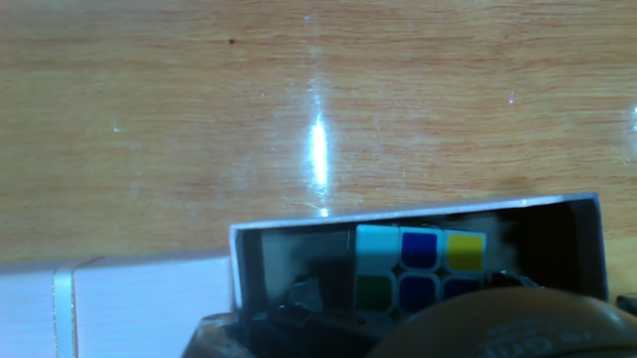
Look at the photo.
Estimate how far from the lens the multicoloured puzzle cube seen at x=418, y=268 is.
I'd estimate 181 mm.
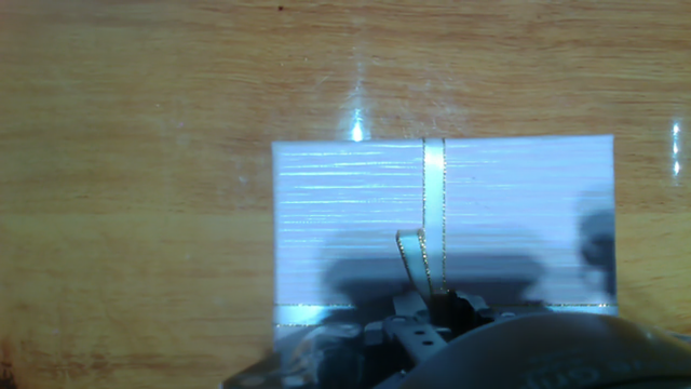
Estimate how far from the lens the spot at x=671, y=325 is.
I'd estimate 287 mm.
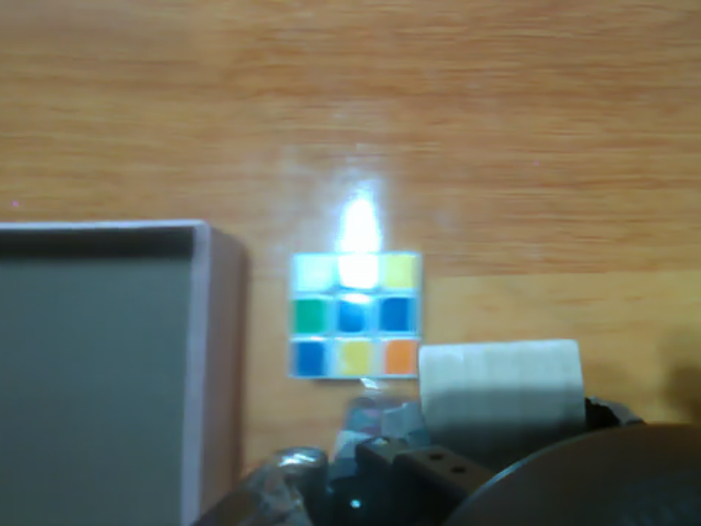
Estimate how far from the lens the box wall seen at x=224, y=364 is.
I'd estimate 317 mm.
